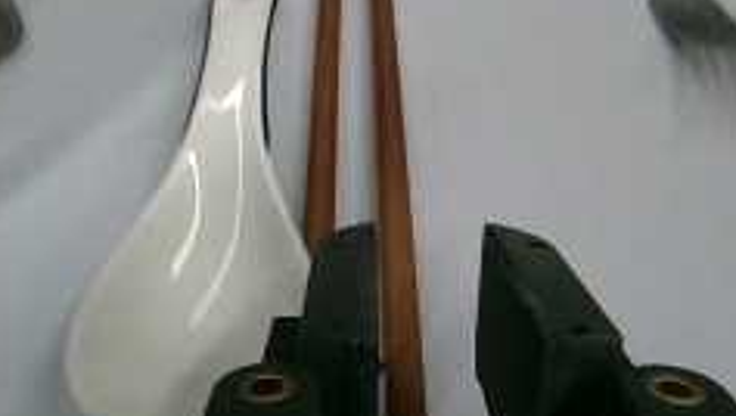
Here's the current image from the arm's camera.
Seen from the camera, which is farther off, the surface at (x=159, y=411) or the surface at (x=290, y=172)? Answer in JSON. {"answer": "surface at (x=290, y=172)"}
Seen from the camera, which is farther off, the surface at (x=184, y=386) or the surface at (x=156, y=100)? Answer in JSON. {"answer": "surface at (x=156, y=100)"}
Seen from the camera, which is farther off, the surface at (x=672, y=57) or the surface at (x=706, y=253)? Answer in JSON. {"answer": "surface at (x=672, y=57)"}
